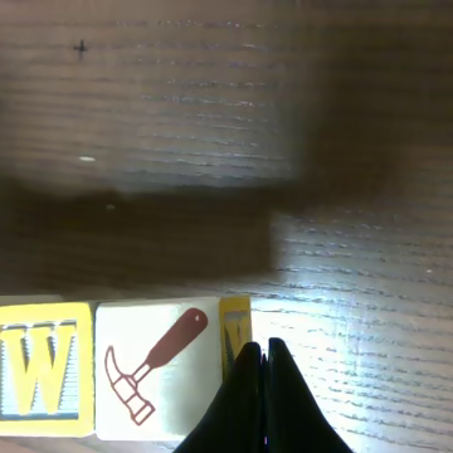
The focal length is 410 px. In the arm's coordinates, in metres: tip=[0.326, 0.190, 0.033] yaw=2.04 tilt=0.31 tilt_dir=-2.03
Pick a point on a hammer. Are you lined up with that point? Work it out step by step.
Hammer: pixel (190, 322)
Going straight down, the gripper lands at: (277, 305)
Gap right in the picture: about -0.012 m
Gap up in the picture: about 0.016 m (measured parallel to the ground, though from here the point appears below the landing spot)
Picture right, in the arm's axes = (cos(yaw), sin(yaw)) = (cos(2.04), sin(2.04)) = (-0.452, 0.892)
Picture up, in the arm's axes = (-sin(yaw), cos(yaw)) = (-0.892, -0.452)
Move = gap right * picture right + gap up * picture up = -0.012 * (-0.452, 0.892) + 0.016 * (-0.892, -0.452) = (-0.009, -0.018) m
New position = tip + move = (0.326, 0.190) + (-0.009, -0.018) = (0.317, 0.172) m
Distance to move = sqrt((-0.009)^2 + (-0.018)^2) = 0.02012 m
Lined up (within 0.02 m)? 0.02012 >= 0.02, so no
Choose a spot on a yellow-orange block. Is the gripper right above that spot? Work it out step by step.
Yellow-orange block: pixel (39, 350)
Going straight down, the gripper lands at: (277, 305)
Gap right in the picture: about -0.045 m
Gap up in the picture: about 0.009 m (measured parallel to the ground, though from here the point appears below the landing spot)
Picture right, in the arm's axes = (cos(yaw), sin(yaw)) = (cos(2.04), sin(2.04)) = (-0.452, 0.892)
Picture up, in the arm's axes = (-sin(yaw), cos(yaw)) = (-0.892, -0.452)
Move = gap right * picture right + gap up * picture up = -0.045 * (-0.452, 0.892) + 0.009 * (-0.892, -0.452) = (0.012, -0.044) m
New position = tip + move = (0.326, 0.190) + (0.012, -0.044) = (0.338, 0.146) m
Distance to move = sqrt(0.012^2 + (-0.044)^2) = 0.046 m
Lined up (within 0.02 m)? 0.046 >= 0.02, so no
